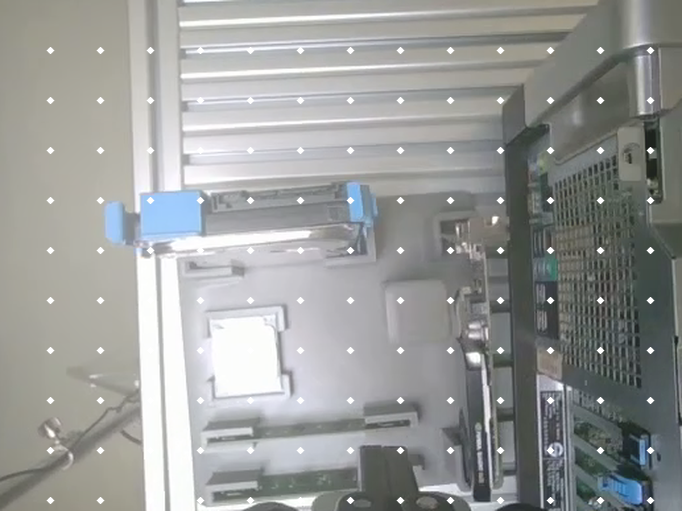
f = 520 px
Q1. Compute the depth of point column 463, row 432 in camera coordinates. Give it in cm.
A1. Its depth is about 31.7 cm.

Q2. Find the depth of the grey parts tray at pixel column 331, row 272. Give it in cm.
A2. The depth is 37.3 cm.

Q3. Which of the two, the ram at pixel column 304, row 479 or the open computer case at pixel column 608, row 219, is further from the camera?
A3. The ram, by depth.

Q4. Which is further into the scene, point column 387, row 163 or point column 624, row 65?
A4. I'd go with point column 387, row 163.

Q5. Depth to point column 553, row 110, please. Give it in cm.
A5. Looks like 30.1 cm.

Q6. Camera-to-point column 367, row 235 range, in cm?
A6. Looks like 33.6 cm.

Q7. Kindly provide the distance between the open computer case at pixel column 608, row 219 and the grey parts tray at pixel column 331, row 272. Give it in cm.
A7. 18.4 cm

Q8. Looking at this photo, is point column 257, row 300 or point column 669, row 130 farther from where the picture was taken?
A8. The more distant is point column 257, row 300.

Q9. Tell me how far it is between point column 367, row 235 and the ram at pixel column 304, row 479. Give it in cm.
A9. Close to 17.3 cm.

